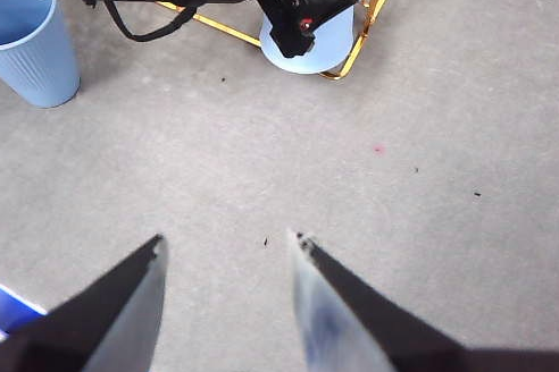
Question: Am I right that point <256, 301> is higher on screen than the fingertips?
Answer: no

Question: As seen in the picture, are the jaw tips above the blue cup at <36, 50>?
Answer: no

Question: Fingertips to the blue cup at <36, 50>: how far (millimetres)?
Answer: 319

